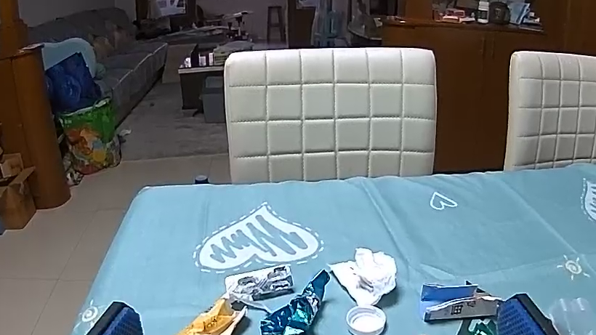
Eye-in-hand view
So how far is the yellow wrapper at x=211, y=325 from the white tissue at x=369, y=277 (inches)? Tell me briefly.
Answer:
Roughly 7.1 inches.
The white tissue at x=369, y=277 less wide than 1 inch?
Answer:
no
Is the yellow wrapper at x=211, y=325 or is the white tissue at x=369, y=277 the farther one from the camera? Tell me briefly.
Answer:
the white tissue
